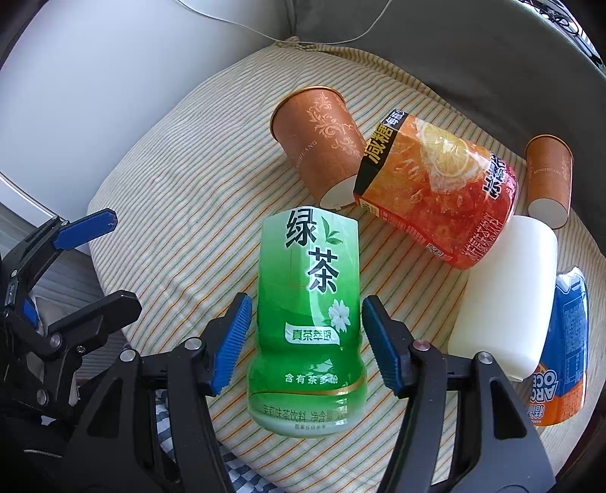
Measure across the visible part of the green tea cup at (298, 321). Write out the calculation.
True size ≈ 5.1 cm
Edges: (256, 323), (360, 320)
Size in pixels = √((360 − 256)² + (323 − 320)²) = 104 px
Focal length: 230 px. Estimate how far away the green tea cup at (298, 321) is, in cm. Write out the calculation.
Distance from the camera = focal length × true size / size in pixels = 230 × 5.1 / 104 = 11.3 cm
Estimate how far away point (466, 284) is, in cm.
14.9
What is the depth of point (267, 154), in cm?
22.0
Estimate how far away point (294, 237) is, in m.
0.116
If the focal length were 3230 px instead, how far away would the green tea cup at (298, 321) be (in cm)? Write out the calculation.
Distance from the camera = focal length × true size / size in pixels = 3230 × 5.1 / 104 = 158.4 cm
